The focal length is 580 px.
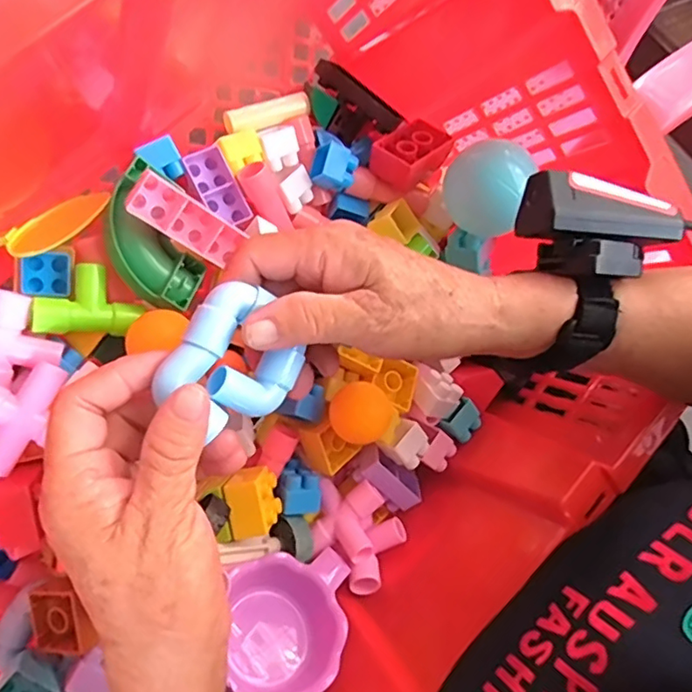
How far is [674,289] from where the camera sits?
0.917ft

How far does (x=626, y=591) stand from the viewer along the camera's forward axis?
23.1cm

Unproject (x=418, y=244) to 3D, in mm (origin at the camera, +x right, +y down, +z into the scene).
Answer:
(47, -67, 377)

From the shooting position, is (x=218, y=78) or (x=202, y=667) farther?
(x=218, y=78)

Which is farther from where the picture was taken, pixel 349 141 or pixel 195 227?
pixel 349 141

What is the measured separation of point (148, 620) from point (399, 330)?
0.473 ft

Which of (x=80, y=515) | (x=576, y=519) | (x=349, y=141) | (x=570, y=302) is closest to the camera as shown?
(x=80, y=515)

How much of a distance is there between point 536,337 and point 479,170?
12.7 cm

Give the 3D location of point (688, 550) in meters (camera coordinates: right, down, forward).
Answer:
(0.139, 0.083, 0.233)

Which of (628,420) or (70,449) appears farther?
(628,420)

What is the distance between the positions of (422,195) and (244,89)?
13.4 centimetres

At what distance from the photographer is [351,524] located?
35.2 cm

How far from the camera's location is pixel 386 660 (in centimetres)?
30.1

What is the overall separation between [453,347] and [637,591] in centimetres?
12.1

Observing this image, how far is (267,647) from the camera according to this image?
1.310 ft

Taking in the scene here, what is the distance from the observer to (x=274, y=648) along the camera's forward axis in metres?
0.401

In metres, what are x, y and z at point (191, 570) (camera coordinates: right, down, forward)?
(-0.056, 0.081, 0.208)

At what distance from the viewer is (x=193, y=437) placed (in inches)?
8.68

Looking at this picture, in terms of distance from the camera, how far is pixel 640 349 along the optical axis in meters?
0.281

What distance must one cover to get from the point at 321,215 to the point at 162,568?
0.248m

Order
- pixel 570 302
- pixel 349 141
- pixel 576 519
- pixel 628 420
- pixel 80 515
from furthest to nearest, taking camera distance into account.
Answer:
pixel 349 141
pixel 628 420
pixel 576 519
pixel 570 302
pixel 80 515

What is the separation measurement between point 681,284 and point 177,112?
0.975ft

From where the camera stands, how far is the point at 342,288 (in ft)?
0.815
